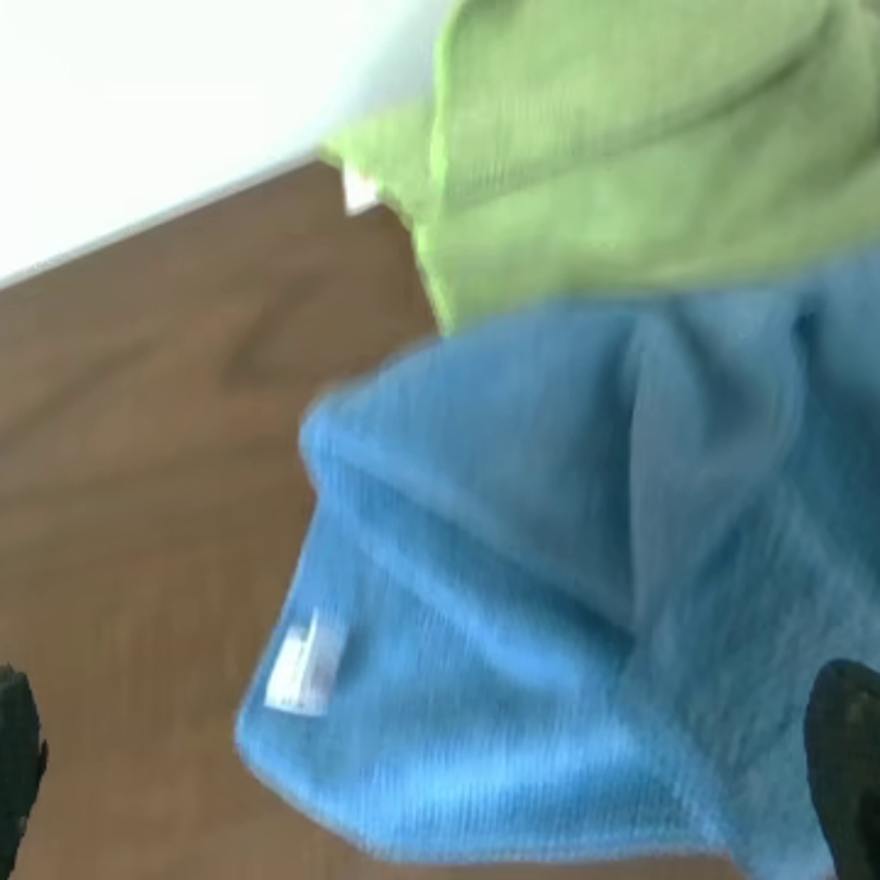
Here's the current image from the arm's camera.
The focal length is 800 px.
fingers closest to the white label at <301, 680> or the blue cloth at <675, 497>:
blue cloth
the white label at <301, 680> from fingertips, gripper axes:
1.2 inches left; 3.1 inches down; 3.8 inches forward
